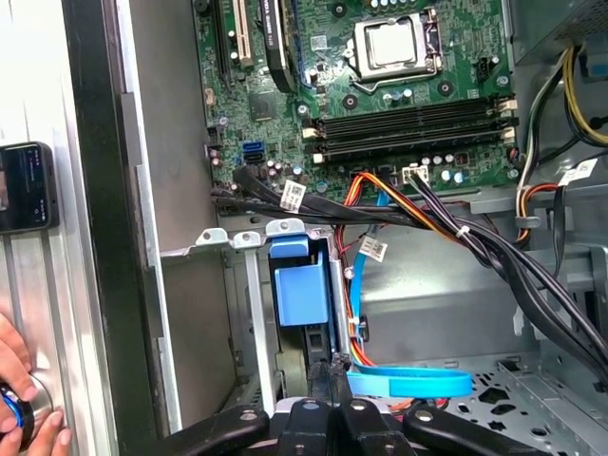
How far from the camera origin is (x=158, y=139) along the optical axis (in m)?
0.226

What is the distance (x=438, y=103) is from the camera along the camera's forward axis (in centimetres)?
29.3

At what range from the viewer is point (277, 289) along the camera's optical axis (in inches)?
6.56

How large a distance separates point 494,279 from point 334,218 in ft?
0.530

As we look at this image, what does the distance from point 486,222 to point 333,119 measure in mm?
149

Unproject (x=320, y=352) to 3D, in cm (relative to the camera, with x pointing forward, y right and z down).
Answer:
(17.3, 0.8, 5.6)

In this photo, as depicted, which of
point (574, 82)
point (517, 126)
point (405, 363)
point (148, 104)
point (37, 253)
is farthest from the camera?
point (37, 253)

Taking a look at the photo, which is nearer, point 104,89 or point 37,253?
point 104,89

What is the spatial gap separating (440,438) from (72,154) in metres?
0.373

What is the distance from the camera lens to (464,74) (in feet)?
0.958

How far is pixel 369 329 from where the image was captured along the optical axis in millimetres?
322

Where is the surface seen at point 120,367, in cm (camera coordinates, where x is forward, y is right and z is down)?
(15.9, -7.9, 5.8)

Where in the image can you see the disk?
(299, 284)

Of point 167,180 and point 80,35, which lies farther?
point 167,180

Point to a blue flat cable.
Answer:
[408,383]

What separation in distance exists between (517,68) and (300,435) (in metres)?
0.323

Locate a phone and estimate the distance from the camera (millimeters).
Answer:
[25,185], 336 millimeters

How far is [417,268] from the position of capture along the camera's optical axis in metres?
0.317

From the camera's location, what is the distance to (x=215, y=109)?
1.022ft

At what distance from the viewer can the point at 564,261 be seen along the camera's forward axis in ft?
0.765

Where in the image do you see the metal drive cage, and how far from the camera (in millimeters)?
[258, 313], 173 millimeters
